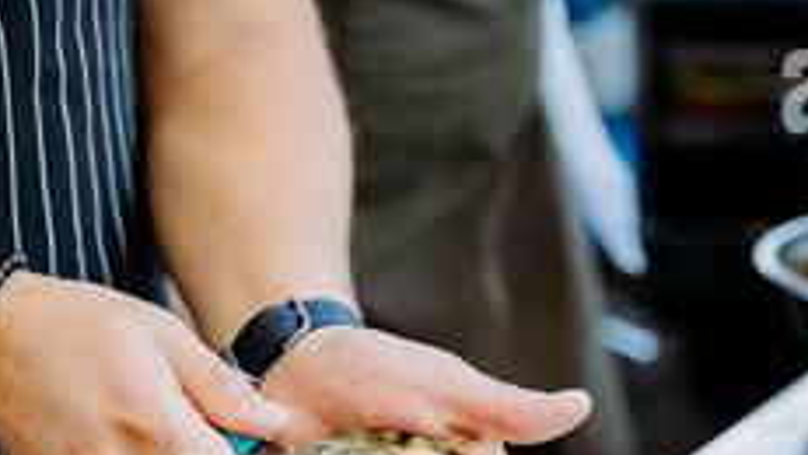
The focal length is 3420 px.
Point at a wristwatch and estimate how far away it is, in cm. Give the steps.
Pixel: (285, 334)
Edge pixels: (225, 358), (348, 306)
Apparent size = √((348 - 225)² + (358 - 306)²) = 134 px
True size ≈ 6.6 cm
Depth = focal length · true size / apparent size = 3420 · 6.6 / 134 = 168.4 cm
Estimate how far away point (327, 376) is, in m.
1.640
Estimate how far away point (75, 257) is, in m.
1.801
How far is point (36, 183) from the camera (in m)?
1.770
